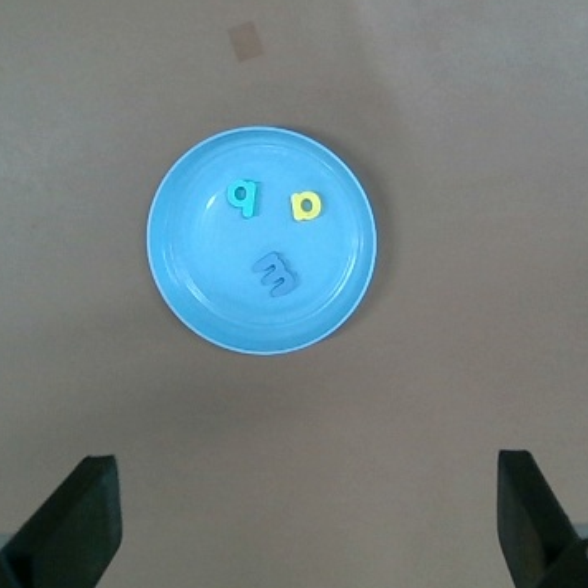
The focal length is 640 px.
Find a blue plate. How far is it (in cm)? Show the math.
Pixel: (195, 286)
Endpoints: (147, 241), (377, 241)
Apparent span = 377 - 147 = 230 px
True span: about 19.8 cm
Distance = focal length * true span / apparent span = 640 * 19.8 / 230 = 55.1 cm
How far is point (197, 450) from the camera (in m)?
0.600
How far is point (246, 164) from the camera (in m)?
0.560
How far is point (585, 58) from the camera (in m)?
0.548
